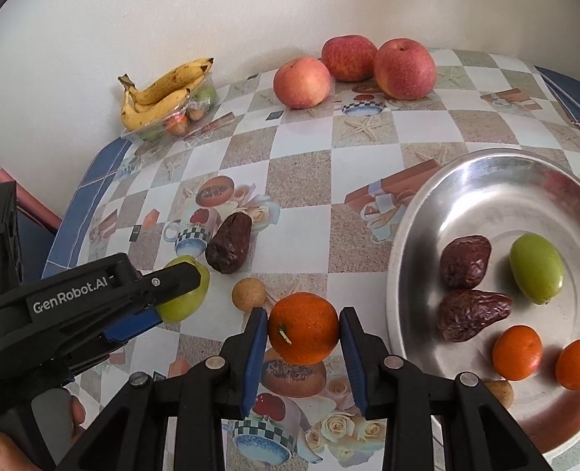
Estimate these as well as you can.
Tell me how far it is between point column 151, row 296 and point column 424, row 84. (in m) Format: JSON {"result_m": 0.320}
Find the distance between point column 424, row 84 and the camera. (in m) Format: JSON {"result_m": 0.226}
For this image, determine the depth of point column 318, row 70. (in m) Format: JSON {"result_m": 0.266}
How much farther off is point column 495, row 282 than point column 410, row 391 in m? Format: JSON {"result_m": 0.085}
Who's farther from the camera here, point column 151, row 296 or point column 216, row 199? Format: JSON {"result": "point column 216, row 199"}
